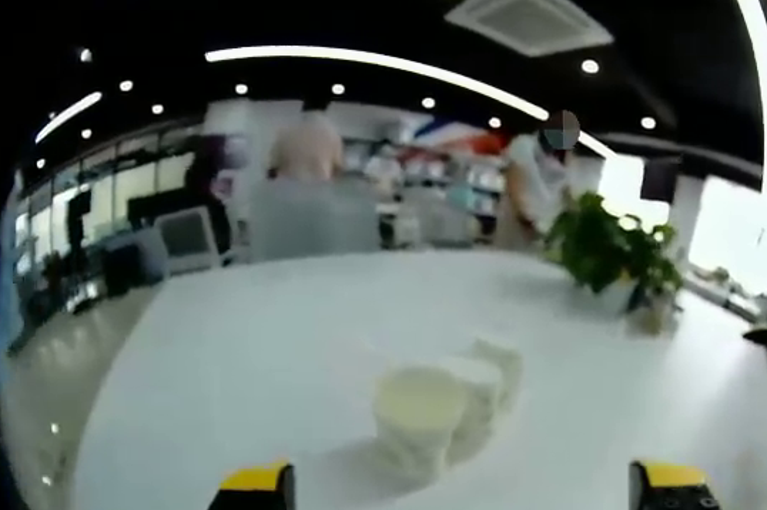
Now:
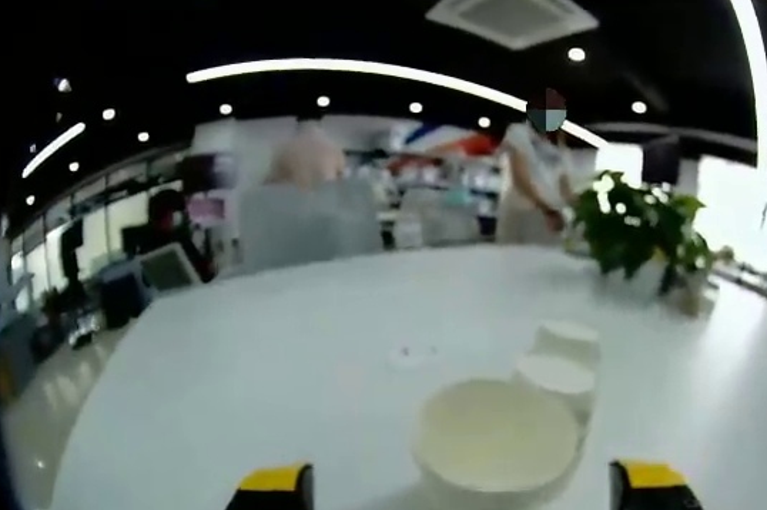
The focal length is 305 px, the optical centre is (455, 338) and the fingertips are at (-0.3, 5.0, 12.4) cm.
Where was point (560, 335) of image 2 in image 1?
[493, 344]
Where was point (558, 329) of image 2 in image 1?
[492, 340]
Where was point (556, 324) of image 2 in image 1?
[504, 333]
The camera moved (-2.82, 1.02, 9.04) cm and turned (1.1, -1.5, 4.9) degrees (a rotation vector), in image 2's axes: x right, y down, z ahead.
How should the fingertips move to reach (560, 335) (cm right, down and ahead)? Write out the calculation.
Same point in image 1: (493, 344)
Lens distortion: too large to triangulate
Depth ≈ 21.9 cm
Right of the camera ≈ 7.9 cm
Down from the camera ≈ -0.2 cm
Offset = (right, down, depth) − fingertips = (7.9, -0.2, 21.9) − (-0.3, 5.0, 12.4) = (8.2, -5.2, 9.5) cm
Is that point where the fingertips would close? no
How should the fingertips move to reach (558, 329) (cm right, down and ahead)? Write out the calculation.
Same point in image 1: (492, 340)
Lens distortion: small
Corrected for the turn = (492, 340) rotated by (-1.1, 1.5, -4.9) degrees = (500, 342)
Disparity in x = 500 − 558 = -58 px
Pixels from centre = 500 − 455 = 45 px
Depth = (focal length × move right − pixels from centre × move ahead) / disparity = (305 × (-2.82) − 45 × 9.04) / (-58) = (-860.1 − 406.8) / (-58) = -1266.9 / (-58) = 21.8 cm
Right of the camera ≈ 7.7 cm
Down from the camera ≈ -0.6 cm
Offset = (right, down, depth) − fingertips = (7.7, -0.6, 21.8) − (-0.3, 5.0, 12.4) = (8.0, -5.6, 9.4) cm
Is that point where the fingertips would close? no
